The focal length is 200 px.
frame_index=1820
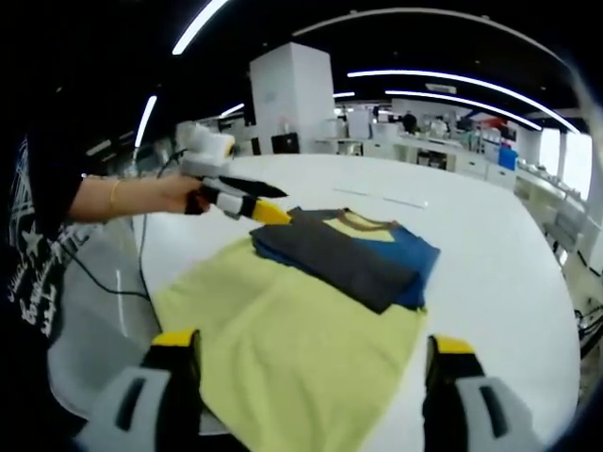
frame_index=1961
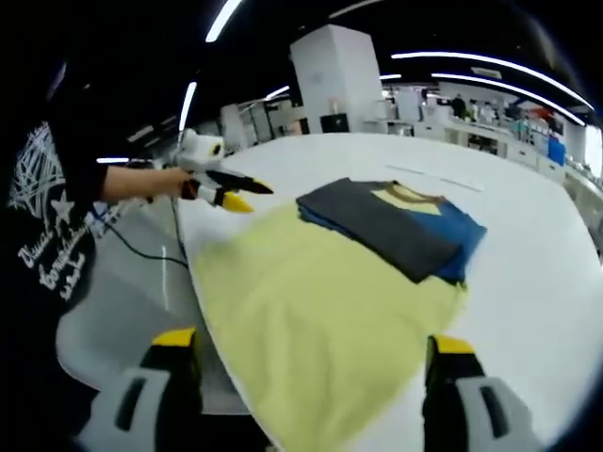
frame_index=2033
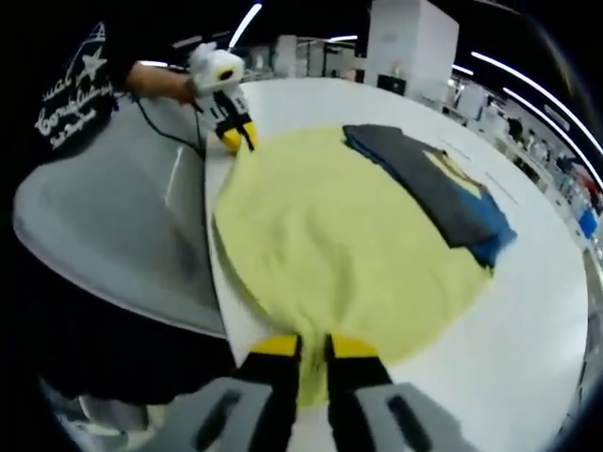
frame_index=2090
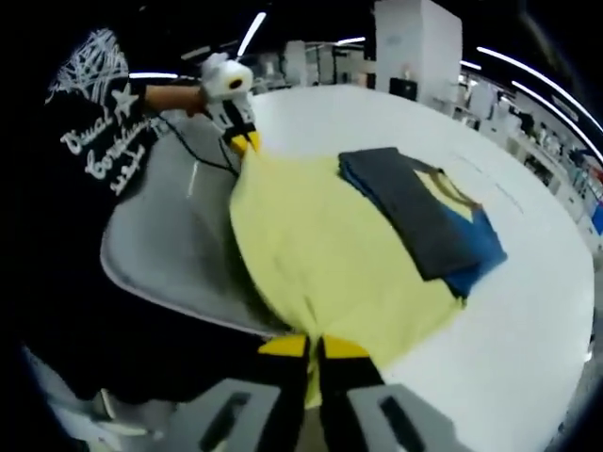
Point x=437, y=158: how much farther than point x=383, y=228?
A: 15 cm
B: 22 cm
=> A
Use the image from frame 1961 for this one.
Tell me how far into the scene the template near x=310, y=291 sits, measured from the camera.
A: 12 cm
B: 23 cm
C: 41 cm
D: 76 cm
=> B
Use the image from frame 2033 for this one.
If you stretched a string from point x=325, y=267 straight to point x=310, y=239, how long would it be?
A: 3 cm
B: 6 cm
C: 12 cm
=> A
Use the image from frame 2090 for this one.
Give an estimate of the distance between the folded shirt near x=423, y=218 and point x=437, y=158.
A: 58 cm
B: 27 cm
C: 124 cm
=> B
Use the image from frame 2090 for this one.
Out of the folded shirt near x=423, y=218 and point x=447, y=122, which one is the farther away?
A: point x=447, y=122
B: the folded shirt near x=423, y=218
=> A
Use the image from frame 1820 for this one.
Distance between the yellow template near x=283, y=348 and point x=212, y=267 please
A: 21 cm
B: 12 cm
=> A
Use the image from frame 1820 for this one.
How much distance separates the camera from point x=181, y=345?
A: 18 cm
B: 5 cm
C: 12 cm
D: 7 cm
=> D
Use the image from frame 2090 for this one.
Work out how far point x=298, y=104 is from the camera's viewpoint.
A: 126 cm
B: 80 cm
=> B
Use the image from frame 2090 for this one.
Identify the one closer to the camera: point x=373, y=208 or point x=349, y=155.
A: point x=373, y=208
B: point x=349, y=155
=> A
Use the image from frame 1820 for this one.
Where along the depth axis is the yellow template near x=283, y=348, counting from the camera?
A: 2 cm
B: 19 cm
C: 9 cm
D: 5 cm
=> B
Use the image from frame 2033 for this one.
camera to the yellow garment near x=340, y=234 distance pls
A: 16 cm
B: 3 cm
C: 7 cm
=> A
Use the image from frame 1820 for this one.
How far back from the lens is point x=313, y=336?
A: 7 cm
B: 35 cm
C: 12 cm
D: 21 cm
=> D
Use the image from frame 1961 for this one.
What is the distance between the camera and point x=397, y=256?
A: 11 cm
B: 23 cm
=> B
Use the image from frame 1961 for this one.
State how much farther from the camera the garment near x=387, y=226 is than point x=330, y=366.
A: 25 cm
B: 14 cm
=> B
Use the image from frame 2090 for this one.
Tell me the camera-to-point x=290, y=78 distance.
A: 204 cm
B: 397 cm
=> B
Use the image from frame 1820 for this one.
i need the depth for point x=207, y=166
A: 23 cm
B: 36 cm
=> A
